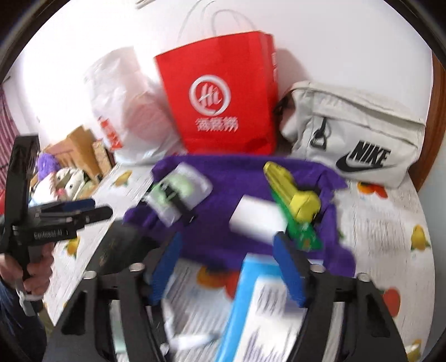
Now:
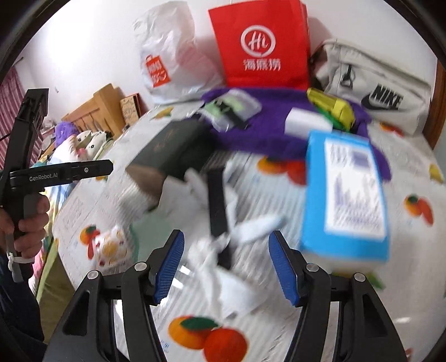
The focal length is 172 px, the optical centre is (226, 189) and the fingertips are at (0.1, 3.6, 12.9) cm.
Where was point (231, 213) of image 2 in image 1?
[169, 328]
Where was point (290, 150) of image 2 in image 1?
[231, 260]
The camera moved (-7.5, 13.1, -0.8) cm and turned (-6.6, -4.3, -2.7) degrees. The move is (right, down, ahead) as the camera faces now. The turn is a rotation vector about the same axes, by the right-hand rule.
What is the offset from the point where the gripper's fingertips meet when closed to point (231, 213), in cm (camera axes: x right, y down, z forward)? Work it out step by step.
Same point in image 1: (169, 328)
Lens distortion: too large to triangulate
Depth ≈ 19.4 cm
Right of the camera = (x - centre x) · depth / focal length = (231 - 226) · 19.4 / 172 = 0.6 cm
Down from the camera = (y - centre y) · depth / focal length = (213 - 189) · 19.4 / 172 = 2.7 cm
From the fingertips = (right, down, depth) - fingertips = (0.6, 2.7, 19.4) - (0.1, 3.6, 12.9) = (0.5, -0.9, 6.5) cm
If I closed now, would that point be between the fingertips? no
